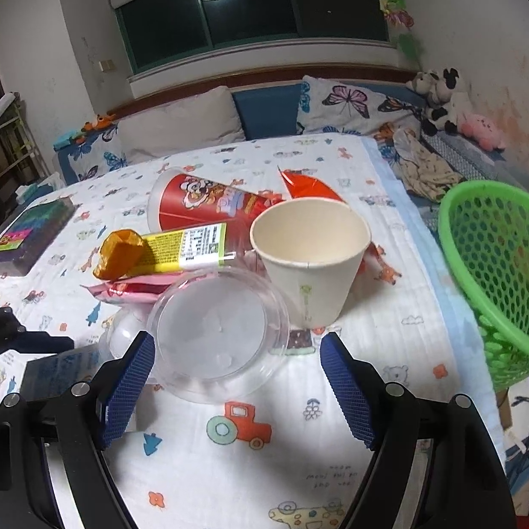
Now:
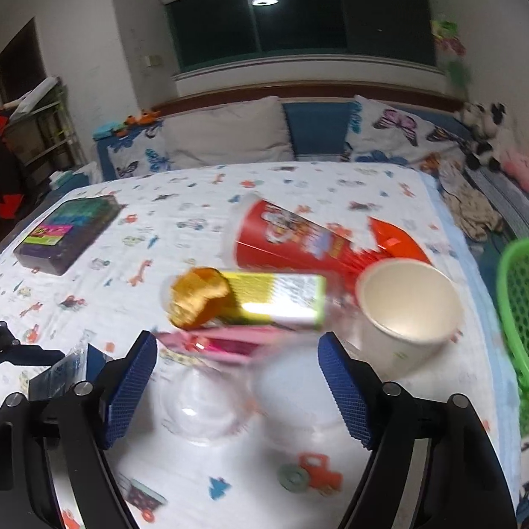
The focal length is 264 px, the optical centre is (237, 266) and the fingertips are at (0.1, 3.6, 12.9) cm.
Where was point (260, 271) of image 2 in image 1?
[175, 230]
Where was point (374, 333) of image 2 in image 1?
[270, 267]
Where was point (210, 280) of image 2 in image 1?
[129, 239]
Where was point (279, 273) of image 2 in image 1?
[189, 228]
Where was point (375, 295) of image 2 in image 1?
[271, 231]
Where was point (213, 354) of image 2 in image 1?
[130, 296]
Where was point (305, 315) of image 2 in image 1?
[210, 261]
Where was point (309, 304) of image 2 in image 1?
[212, 249]
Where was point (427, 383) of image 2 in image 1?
[362, 326]
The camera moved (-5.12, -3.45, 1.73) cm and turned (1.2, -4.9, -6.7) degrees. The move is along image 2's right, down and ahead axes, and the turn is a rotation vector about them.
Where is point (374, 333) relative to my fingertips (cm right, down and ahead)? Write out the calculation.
Match in image 1: (270, 267)
Lens distortion: too large to triangulate
Estimated depth ≈ 14.2 cm
Right of the camera ≈ 8.3 cm
Down from the camera ≈ 4.1 cm
Offset = (right, down, depth) - fingertips = (8.3, 4.1, 14.2) - (0.1, 3.6, 12.9) = (8.2, 0.5, 1.3) cm
Would the fingertips close on that exact spot? no
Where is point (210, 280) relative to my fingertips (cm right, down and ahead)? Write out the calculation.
Match in image 1: (129, 239)
Lens distortion: too large to triangulate
Estimated depth ≈ 18.3 cm
Right of the camera = (x - centre x) × depth / focal length = (210 - 237) × 18.3 / 264 = -1.9 cm
Down from the camera = (y - centre y) × depth / focal length = (280 - 266) × 18.3 / 264 = 1.0 cm
Offset = (right, down, depth) - fingertips = (-1.9, 1.0, 18.3) - (0.1, 3.6, 12.9) = (-2.0, -2.6, 5.4) cm
Would the fingertips close on that exact spot? no
